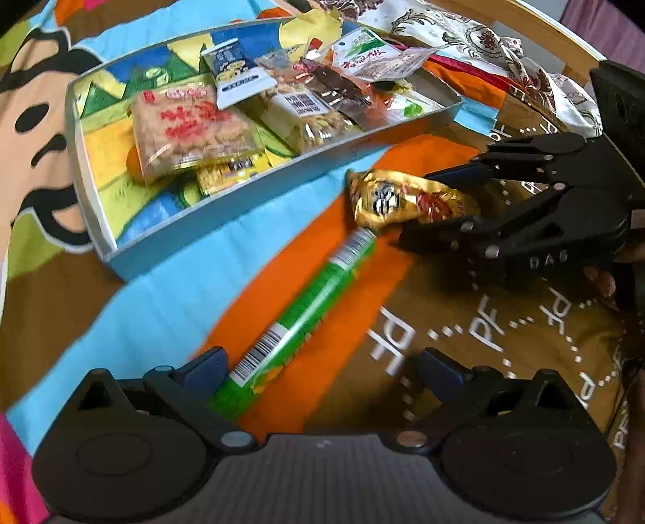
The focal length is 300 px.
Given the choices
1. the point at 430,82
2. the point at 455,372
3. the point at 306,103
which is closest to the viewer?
the point at 455,372

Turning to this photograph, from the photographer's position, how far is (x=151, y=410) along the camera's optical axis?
0.08 meters

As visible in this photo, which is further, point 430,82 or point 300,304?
point 430,82

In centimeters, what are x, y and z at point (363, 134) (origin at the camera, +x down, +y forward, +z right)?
(-10.1, 19.0, 2.7)

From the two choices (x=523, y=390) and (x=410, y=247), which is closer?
(x=523, y=390)

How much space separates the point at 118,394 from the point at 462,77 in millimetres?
411

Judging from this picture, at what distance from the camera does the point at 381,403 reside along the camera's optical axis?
134mm

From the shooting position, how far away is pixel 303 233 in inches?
7.34

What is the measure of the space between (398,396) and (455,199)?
136 mm

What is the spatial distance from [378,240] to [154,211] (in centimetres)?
15.0

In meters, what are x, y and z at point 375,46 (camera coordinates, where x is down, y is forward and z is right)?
(-0.284, 0.277, 0.062)

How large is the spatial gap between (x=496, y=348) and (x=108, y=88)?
413 mm

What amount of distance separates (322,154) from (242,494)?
18.4 cm

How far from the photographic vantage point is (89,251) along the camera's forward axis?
150 mm

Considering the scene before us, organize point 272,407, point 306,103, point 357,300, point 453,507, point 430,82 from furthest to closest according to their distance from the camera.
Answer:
1. point 430,82
2. point 306,103
3. point 357,300
4. point 272,407
5. point 453,507

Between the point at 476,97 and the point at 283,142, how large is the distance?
245 mm

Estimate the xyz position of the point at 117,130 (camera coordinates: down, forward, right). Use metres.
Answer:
(-0.131, 0.191, -0.182)

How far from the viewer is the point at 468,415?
0.07 metres

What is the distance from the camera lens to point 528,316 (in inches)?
6.80

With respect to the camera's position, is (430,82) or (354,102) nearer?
(354,102)

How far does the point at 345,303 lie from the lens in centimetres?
16.2

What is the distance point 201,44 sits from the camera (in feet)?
0.80

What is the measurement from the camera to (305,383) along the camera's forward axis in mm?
136
